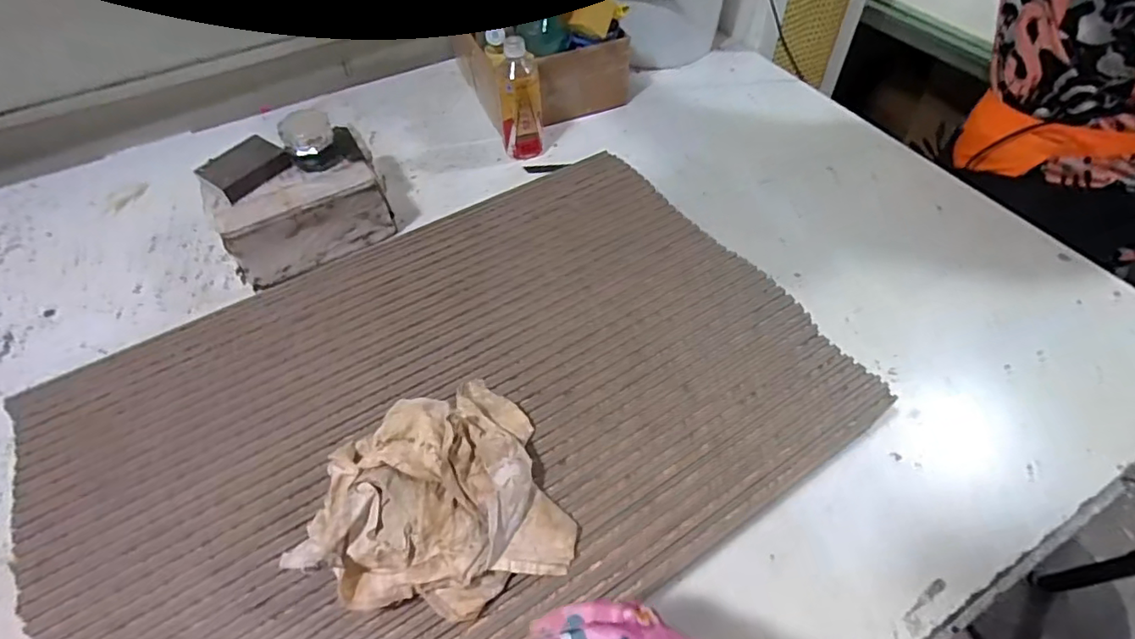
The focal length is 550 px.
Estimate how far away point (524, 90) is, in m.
0.842
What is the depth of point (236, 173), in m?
0.716
